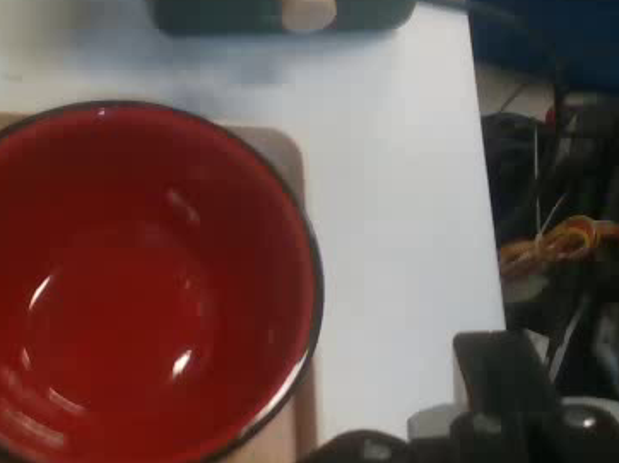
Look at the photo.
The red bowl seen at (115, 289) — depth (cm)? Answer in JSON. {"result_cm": 44.6}
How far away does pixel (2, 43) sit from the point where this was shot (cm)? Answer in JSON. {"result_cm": 49.4}
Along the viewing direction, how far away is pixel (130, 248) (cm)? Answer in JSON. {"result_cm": 45.4}
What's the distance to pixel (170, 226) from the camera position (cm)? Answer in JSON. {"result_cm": 45.5}
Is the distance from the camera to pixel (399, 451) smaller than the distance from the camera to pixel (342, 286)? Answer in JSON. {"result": true}
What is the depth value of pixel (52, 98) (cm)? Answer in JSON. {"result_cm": 48.8}
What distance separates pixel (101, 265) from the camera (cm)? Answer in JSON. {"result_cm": 44.8}
